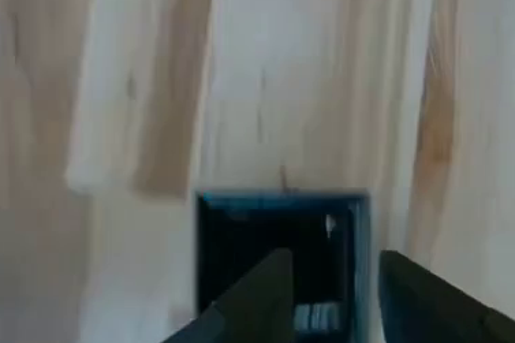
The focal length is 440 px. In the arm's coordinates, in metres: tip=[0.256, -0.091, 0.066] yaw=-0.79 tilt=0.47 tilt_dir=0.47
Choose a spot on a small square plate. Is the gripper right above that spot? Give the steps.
Small square plate: pixel (250, 242)
Where the gripper would land: (307, 265)
Error right in the picture ≈ -0.021 m
Error up in the picture ≈ 0.008 m
Picture right, in the arm's axes = (cos(yaw), sin(yaw)) = (cos(-0.79), sin(-0.79)) = (0.704, -0.710)
Picture up, in the arm's axes = (-sin(yaw), cos(yaw)) = (0.710, 0.704)
Move = error right × picture right + error up × picture up = -0.021 × (0.704, -0.710) + 0.008 × (0.710, 0.704) = (-0.009, 0.021) m
New position = tip + move = (0.256, -0.091) + (-0.009, 0.021) = (0.247, -0.070) m
Length of the move = √((-0.009)² + 0.021²) = 0.023 m
Lined up (within 0.02 m)? 0.023 ≥ 0.02, so no
